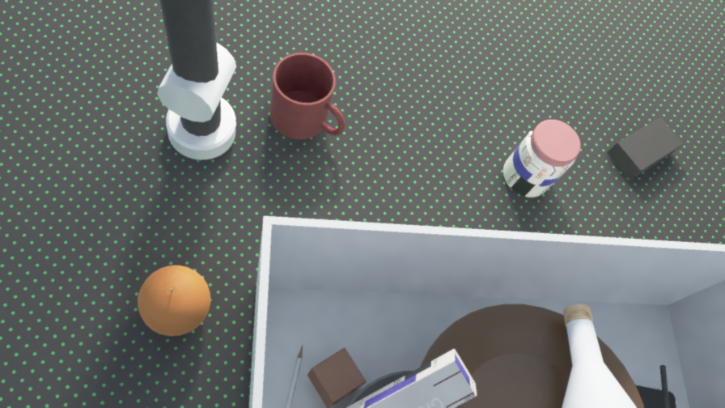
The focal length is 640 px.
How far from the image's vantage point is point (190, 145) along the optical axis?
870mm

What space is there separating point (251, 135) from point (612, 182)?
0.564 meters

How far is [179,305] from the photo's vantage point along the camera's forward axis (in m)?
0.740

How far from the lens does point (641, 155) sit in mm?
1003

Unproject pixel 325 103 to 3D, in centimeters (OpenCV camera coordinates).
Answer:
(-5.0, -13.8, 88.1)

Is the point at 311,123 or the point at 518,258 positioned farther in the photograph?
the point at 311,123

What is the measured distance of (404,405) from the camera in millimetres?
656

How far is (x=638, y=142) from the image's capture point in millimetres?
1013

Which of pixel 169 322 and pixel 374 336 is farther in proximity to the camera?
pixel 374 336

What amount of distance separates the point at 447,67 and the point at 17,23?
65.2 cm

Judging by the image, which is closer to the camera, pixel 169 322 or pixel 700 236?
pixel 169 322

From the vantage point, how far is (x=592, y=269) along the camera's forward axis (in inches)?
30.96

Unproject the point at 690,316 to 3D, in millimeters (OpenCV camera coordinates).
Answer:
(452, 155, 887)

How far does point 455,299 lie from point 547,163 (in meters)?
0.224

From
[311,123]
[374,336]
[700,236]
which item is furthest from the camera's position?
[700,236]

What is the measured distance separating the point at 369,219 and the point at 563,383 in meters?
0.335

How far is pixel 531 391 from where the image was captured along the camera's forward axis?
0.728m

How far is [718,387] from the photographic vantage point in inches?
32.55

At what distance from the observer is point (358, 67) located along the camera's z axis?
101.5cm

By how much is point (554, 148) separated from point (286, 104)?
0.370 meters

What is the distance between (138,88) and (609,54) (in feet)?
2.574

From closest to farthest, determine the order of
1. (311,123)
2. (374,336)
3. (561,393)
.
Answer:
(561,393), (374,336), (311,123)

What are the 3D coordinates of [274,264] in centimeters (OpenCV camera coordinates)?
(-10.3, 7.1, 75.6)
